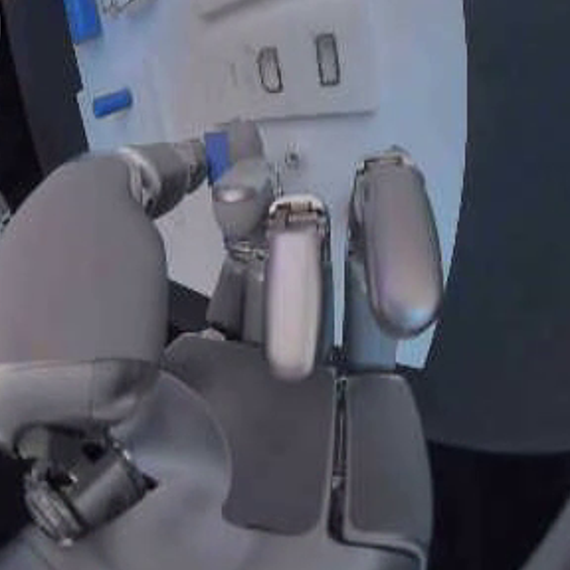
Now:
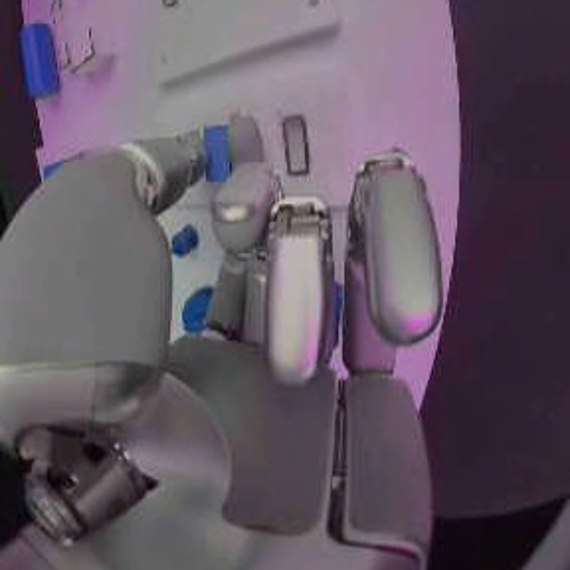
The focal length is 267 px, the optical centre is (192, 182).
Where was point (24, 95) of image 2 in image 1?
[66, 41]
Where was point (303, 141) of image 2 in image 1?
[334, 58]
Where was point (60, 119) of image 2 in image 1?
[102, 60]
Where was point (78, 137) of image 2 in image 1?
[120, 74]
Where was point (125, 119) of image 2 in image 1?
[169, 51]
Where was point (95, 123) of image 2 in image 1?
[139, 59]
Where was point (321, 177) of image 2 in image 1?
[350, 88]
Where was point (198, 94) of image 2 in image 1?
[239, 21]
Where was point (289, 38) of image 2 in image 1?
out of view
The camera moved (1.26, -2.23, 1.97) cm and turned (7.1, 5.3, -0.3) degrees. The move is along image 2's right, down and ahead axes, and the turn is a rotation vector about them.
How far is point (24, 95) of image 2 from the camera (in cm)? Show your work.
Same point in image 1: (66, 41)
Lens distortion: too large to triangulate
Depth ≈ 33.5 cm
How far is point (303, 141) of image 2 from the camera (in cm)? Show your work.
Same point in image 1: (334, 58)
Lens distortion: too large to triangulate
Depth ≈ 12.1 cm
